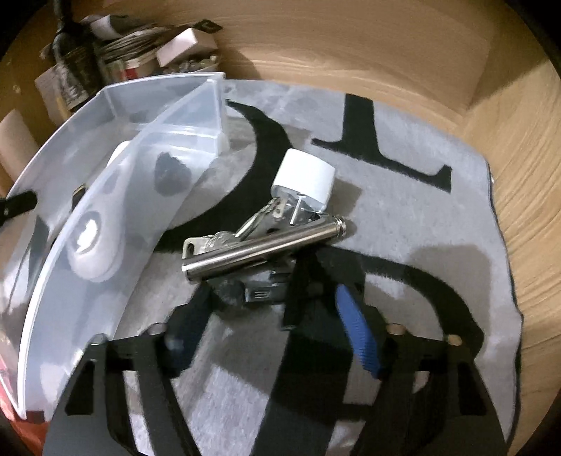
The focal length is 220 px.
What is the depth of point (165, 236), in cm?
14.5
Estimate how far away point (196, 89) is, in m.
0.117
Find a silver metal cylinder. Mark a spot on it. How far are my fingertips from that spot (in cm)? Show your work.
Where the fingertips would meet: at (276, 291), depth ≈ 12.9 cm
Silver metal cylinder: at (207, 265), depth ≈ 11.9 cm
Ahead = object depth - fingertip depth = 11.9 - 12.9 = -1.0 cm
Right of the fingertips ≈ -4.0 cm
Down from the fingertips ≈ -1.7 cm
Distance = √(ahead² + right² + down²) = √((-1.0)² + (-4.0)² + (-1.7)²) = 4.5 cm
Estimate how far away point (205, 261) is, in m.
0.119
